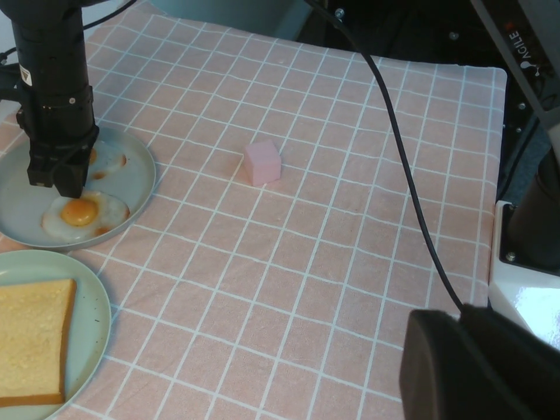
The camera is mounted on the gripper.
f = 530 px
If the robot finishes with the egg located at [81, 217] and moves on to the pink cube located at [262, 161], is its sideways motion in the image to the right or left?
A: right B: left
A
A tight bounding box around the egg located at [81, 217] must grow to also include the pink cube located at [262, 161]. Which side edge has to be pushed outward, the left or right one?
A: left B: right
B
